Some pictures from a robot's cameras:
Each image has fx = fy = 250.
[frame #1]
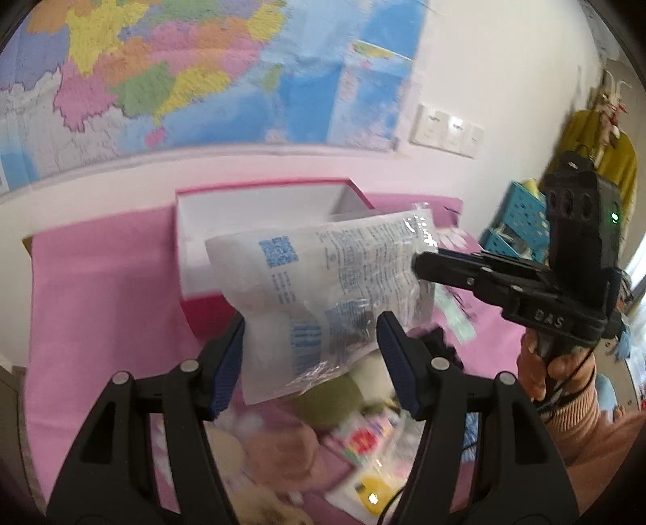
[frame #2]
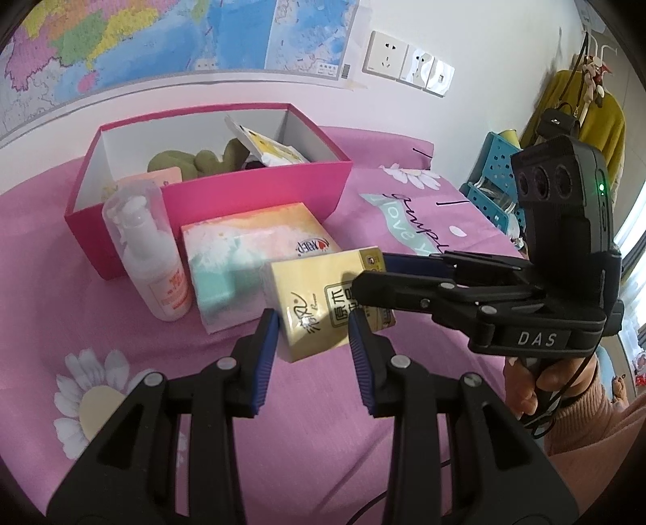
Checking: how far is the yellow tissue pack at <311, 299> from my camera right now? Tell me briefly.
11.7 cm from the camera.

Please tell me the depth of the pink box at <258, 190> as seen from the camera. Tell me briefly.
Close to 21.2 cm.

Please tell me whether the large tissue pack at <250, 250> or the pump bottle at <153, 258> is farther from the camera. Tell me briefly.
The large tissue pack.

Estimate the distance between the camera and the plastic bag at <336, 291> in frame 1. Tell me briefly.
Depth: 12.6 cm.

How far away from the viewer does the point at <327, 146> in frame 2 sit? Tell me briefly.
Approximately 27.4 cm.

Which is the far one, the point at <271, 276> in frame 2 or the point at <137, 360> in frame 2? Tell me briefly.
The point at <137, 360> in frame 2 is farther.

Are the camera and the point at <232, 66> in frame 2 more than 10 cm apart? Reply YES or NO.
YES

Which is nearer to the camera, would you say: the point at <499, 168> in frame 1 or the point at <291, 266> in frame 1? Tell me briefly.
That's the point at <291, 266> in frame 1.

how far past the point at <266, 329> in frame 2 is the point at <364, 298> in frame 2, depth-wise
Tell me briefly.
It's 2.3 cm deeper.

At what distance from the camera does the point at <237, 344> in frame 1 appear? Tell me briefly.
Estimated at 9.7 cm.

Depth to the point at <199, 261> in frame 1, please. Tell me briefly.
I'd estimate 33.9 cm.

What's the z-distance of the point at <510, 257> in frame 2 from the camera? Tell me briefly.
Looks like 13.6 cm.

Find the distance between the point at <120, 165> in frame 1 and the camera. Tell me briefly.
Roughly 27.3 cm.

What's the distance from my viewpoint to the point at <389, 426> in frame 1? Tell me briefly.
I'd say 20.4 cm.

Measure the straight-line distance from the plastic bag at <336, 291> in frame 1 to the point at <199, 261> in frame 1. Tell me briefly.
Around 27.8 cm, point to point.

